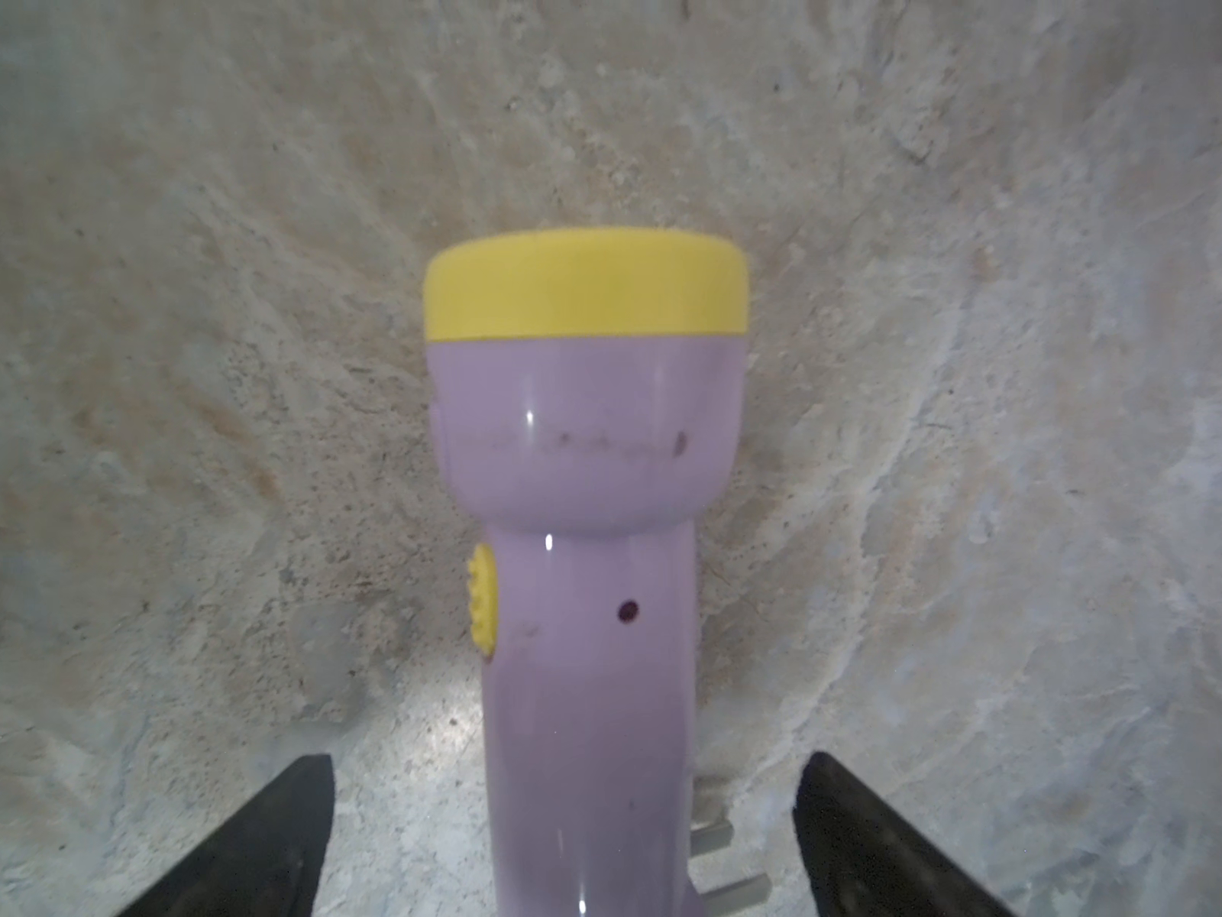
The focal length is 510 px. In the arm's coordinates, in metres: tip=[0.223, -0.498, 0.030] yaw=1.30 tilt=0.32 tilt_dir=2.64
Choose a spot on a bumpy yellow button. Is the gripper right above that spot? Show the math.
Bumpy yellow button: pixel (480, 565)
Going straight down, the gripper lands at: (564, 772)
Error right in the image ≈ -0.013 m
Error up in the image ≈ 0.041 m
Image right, in the arm's axes = (cos(yaw), sin(yaw)) = (cos(1.30), sin(1.30)) = (0.267, 0.964)
Image up, in the arm's axes = (-sin(yaw), cos(yaw)) = (-0.964, 0.267)
Move = error right × image right + error up × image up = -0.013 × (0.267, 0.964) + 0.041 × (-0.964, 0.267) = (-0.043, -0.002) m
New position = tip + move = (0.223, -0.498) + (-0.043, -0.002) = (0.180, -0.500) m
Distance to move = √((-0.043)² + (-0.002)²) = 0.043 m
Lined up (within 0.02 m)? 0.043 ≥ 0.02, so no
